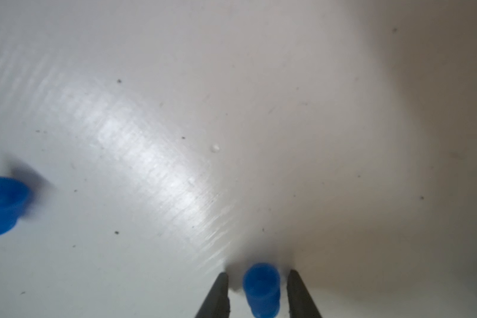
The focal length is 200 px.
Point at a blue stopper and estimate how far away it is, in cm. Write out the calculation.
Location: (262, 279)
Edges: (245, 292), (280, 292)
Size in pixels = 280 - 245 = 35 px
True size: about 1.6 cm
Depth = focal length * true size / size in pixels = 200 * 1.6 / 35 = 9.1 cm
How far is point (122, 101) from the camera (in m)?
0.07
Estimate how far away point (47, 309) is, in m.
0.10
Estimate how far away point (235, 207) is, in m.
0.09
